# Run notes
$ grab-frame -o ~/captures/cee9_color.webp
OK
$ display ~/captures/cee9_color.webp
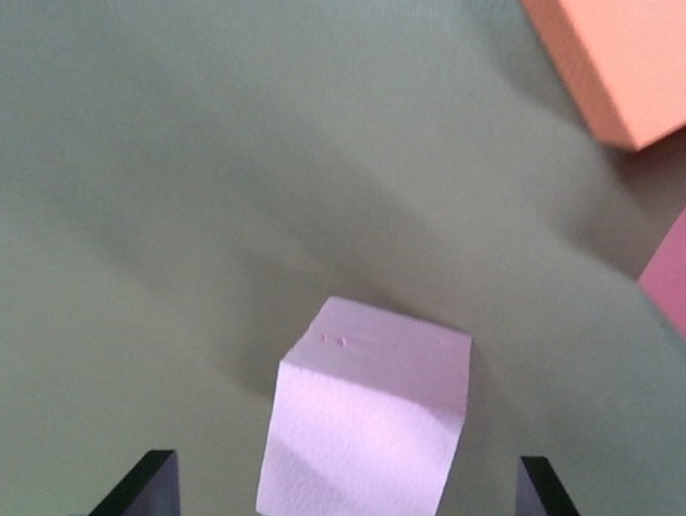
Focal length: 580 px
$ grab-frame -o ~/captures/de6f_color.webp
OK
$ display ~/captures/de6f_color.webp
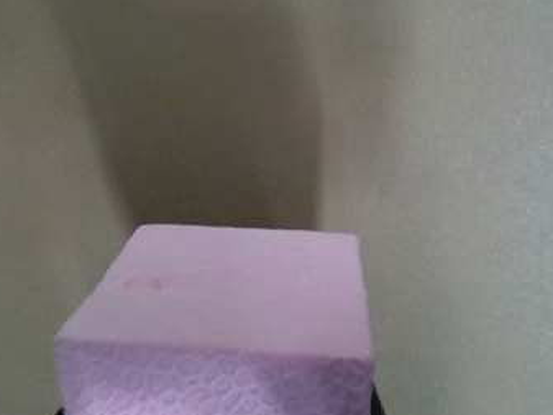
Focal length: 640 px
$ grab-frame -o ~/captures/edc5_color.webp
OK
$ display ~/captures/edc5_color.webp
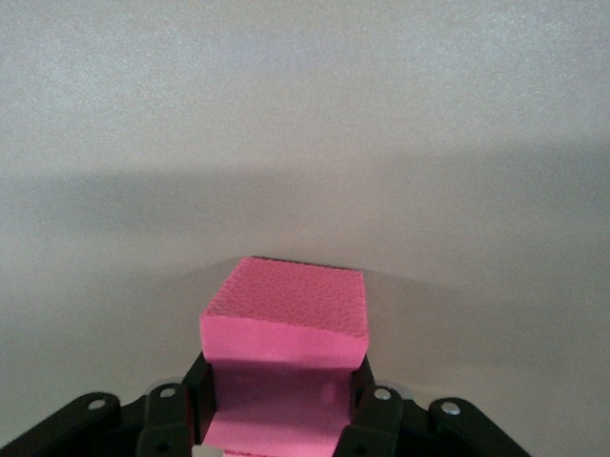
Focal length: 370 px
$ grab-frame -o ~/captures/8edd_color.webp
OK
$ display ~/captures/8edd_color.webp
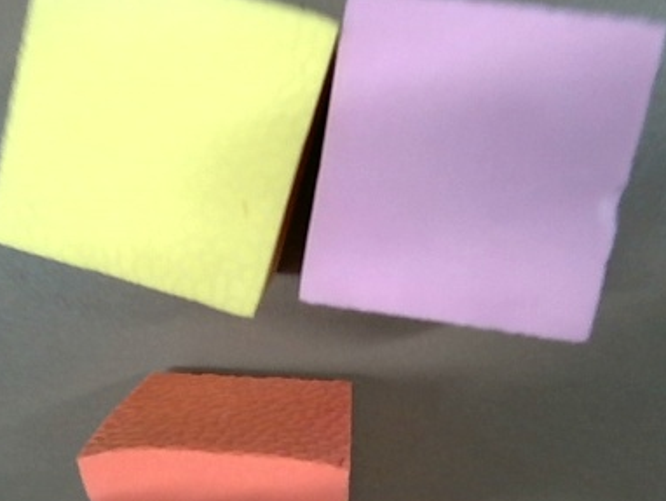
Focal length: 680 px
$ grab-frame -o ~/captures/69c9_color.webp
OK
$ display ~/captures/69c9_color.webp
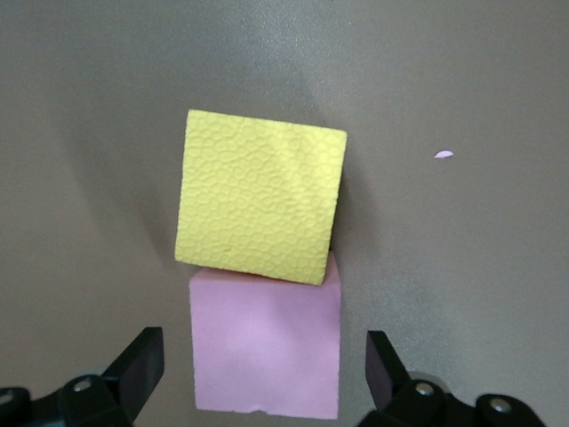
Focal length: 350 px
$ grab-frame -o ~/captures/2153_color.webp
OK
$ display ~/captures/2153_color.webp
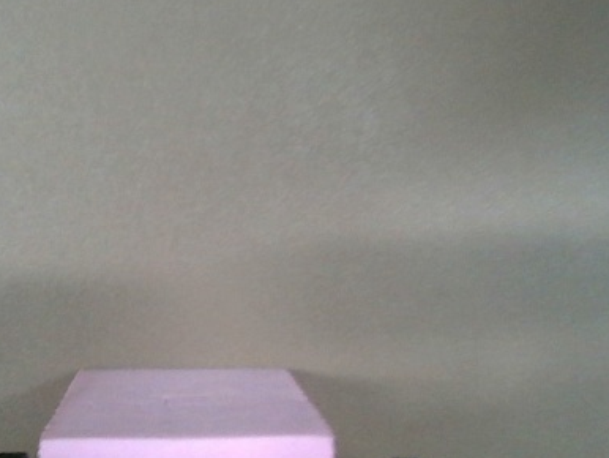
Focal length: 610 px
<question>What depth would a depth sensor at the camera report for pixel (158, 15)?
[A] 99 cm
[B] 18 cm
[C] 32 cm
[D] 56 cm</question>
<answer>[B] 18 cm</answer>
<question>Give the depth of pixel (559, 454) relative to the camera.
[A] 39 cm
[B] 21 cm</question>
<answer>[B] 21 cm</answer>
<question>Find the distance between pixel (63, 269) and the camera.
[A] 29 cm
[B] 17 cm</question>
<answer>[B] 17 cm</answer>
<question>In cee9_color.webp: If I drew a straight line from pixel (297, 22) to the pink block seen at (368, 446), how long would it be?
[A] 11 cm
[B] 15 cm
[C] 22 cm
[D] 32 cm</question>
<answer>[B] 15 cm</answer>
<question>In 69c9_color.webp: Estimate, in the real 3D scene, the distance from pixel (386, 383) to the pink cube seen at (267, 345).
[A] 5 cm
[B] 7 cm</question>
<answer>[A] 5 cm</answer>
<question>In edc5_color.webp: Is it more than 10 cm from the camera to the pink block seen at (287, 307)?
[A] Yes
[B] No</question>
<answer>[A] Yes</answer>
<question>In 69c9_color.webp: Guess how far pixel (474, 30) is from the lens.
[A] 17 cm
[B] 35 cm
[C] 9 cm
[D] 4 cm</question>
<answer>[A] 17 cm</answer>
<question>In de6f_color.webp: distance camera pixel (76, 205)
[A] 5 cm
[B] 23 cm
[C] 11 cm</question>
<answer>[B] 23 cm</answer>
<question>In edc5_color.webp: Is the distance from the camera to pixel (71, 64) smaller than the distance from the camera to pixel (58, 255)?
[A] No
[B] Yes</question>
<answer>[B] Yes</answer>
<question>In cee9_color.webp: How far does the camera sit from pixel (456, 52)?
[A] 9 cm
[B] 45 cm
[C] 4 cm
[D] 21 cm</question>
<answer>[D] 21 cm</answer>
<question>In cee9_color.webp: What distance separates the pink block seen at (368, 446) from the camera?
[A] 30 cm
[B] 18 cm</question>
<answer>[B] 18 cm</answer>
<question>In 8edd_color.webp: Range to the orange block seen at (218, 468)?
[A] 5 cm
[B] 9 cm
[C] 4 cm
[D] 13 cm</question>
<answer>[D] 13 cm</answer>
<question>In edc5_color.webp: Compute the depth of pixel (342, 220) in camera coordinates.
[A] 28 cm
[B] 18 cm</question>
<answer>[B] 18 cm</answer>
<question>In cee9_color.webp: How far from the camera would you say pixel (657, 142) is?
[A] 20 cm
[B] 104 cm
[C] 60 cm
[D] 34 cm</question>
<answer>[A] 20 cm</answer>
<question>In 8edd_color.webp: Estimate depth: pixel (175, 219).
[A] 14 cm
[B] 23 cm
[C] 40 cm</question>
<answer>[A] 14 cm</answer>
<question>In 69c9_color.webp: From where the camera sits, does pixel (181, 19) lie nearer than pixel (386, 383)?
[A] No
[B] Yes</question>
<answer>[A] No</answer>
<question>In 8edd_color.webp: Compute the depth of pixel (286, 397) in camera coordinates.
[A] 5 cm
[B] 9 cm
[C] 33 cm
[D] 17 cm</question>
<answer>[D] 17 cm</answer>
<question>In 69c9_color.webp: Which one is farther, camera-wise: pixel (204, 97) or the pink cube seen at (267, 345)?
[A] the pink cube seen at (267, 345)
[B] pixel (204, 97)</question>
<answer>[B] pixel (204, 97)</answer>
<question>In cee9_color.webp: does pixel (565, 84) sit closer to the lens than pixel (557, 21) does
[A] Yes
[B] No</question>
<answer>[B] No</answer>
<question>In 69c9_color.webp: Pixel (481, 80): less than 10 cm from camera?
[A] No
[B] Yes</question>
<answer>[A] No</answer>
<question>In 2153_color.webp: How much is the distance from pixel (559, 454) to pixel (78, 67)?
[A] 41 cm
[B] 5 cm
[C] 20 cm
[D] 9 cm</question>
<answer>[C] 20 cm</answer>
